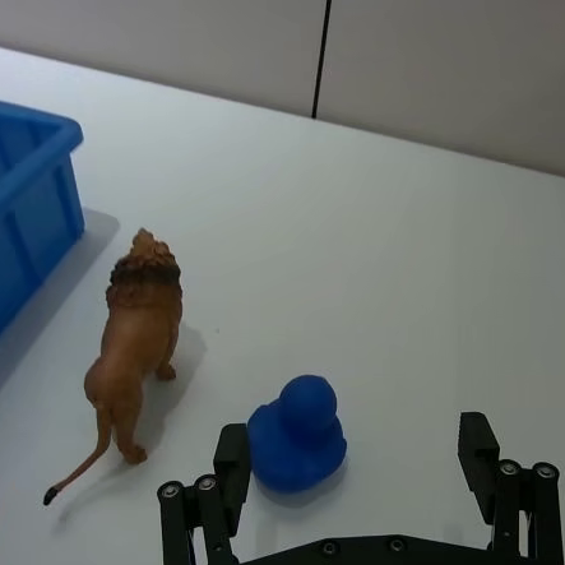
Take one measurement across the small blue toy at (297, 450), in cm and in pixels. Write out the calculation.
Physical size ≈ 4.6 cm
Edges: (283, 387), (306, 488)
Size in the image = √((306 - 283)² + (488 - 387)²) = 104 px
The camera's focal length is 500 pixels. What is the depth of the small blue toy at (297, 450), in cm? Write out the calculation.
Distance = focal length · physical size / size in the image = 500 · 4.6 / 104 = 22.1 cm
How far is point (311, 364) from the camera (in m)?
0.288
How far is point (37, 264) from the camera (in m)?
0.282
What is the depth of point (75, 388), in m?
0.252
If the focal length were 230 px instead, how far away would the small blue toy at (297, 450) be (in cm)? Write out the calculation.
Distance = focal length · physical size / size in the image = 230 · 4.6 / 104 = 10.2 cm
